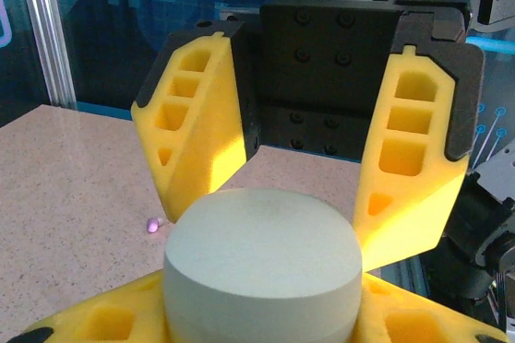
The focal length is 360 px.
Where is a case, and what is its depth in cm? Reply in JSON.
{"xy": [261, 282], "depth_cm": 5.8}
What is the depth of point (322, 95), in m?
0.149
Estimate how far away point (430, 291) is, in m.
0.440
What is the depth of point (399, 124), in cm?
10.1
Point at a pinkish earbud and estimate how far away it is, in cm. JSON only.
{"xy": [153, 225], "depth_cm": 48.5}
